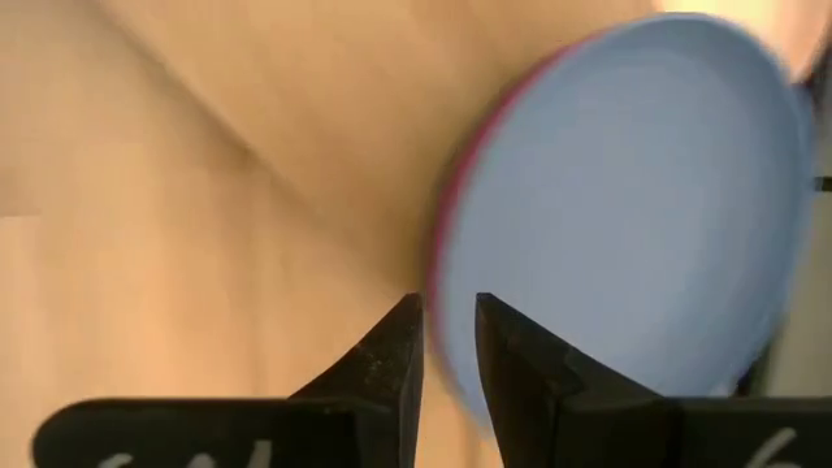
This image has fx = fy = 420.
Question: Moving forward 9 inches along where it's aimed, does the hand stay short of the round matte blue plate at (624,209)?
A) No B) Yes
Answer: A

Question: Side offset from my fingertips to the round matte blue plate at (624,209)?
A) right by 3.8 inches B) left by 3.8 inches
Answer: A

